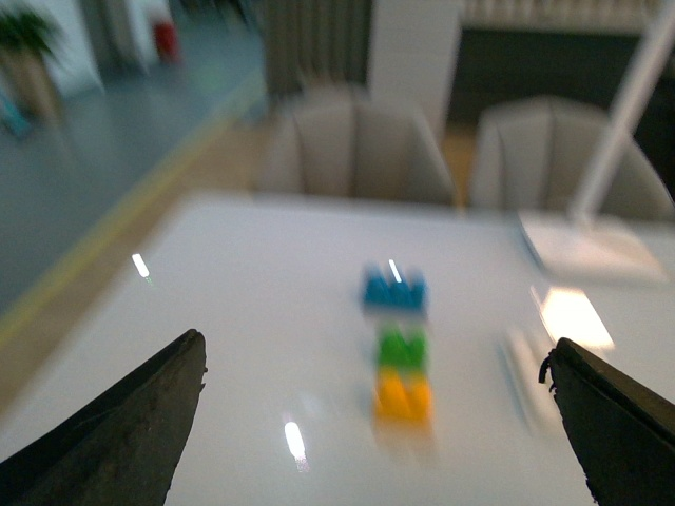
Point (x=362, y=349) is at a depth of 57 centimeters.
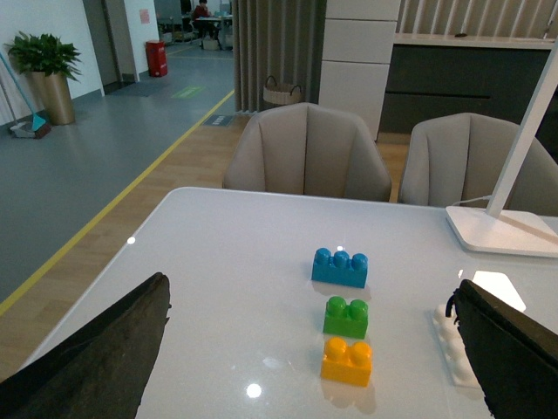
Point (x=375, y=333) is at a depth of 53 centimeters.
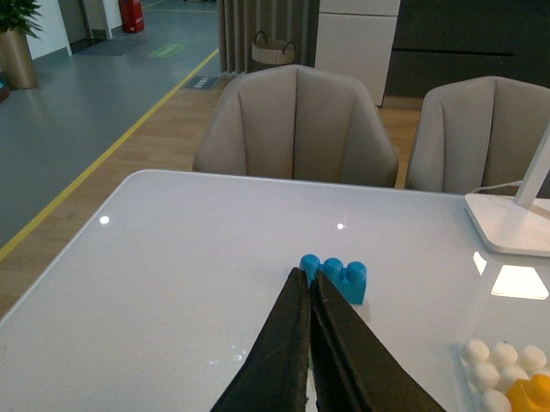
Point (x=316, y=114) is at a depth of 93 centimeters.
